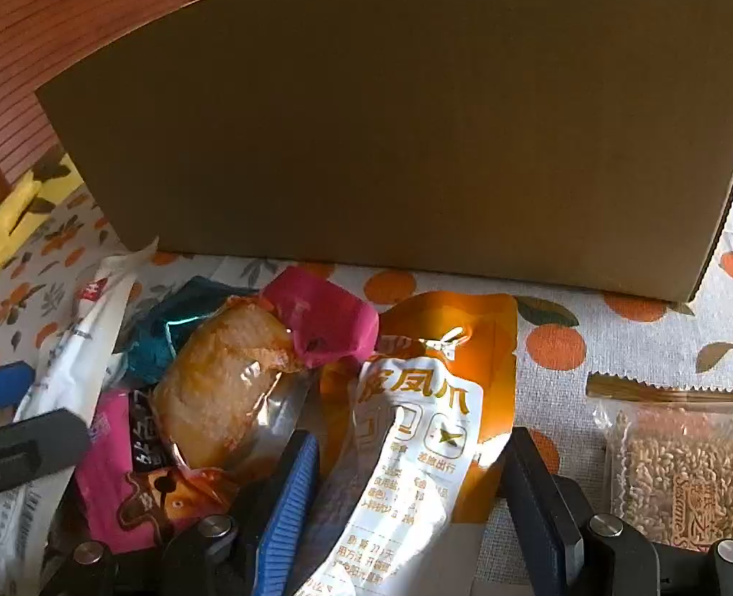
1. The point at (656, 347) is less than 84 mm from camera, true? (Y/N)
N
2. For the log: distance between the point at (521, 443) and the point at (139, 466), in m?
0.107 m
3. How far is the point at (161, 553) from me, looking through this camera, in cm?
6.9 cm
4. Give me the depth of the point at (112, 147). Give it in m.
0.181 m
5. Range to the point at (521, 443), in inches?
3.9 in
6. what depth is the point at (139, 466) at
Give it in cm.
11.2 cm
